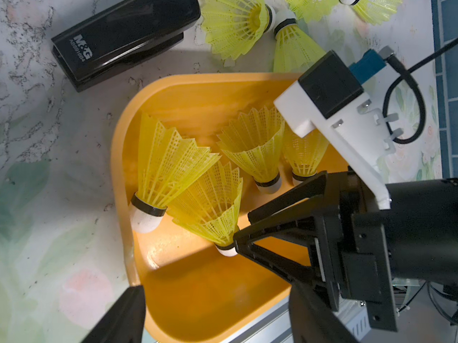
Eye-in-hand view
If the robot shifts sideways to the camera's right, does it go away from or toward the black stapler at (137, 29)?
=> away from
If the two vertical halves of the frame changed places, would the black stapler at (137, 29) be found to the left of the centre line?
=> no
